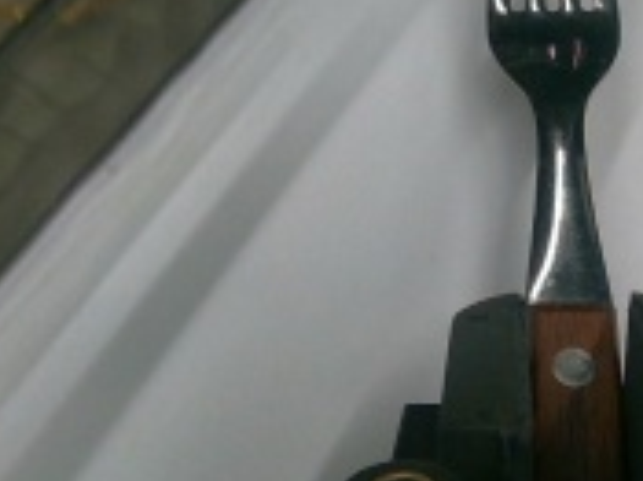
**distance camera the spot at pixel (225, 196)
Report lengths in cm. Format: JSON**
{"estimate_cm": 14.8}

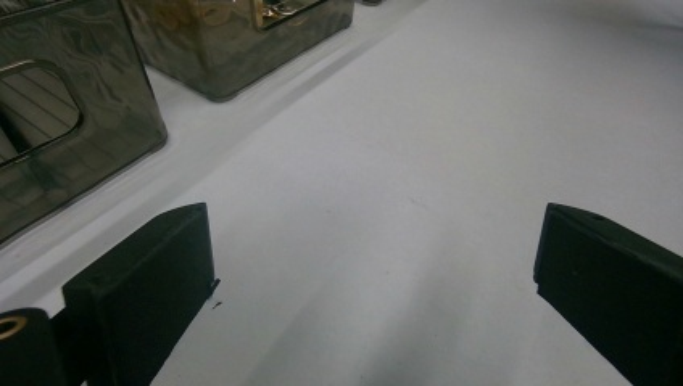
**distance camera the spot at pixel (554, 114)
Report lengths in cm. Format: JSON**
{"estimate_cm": 23.2}

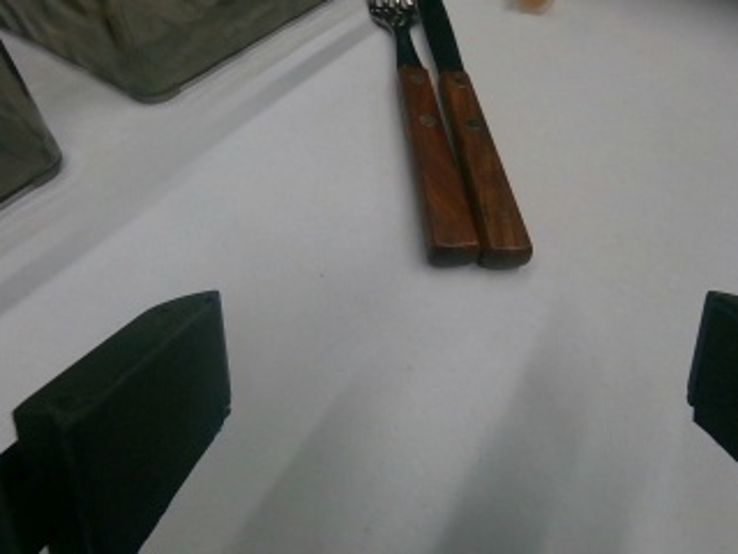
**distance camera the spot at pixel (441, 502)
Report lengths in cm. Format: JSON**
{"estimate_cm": 11.9}

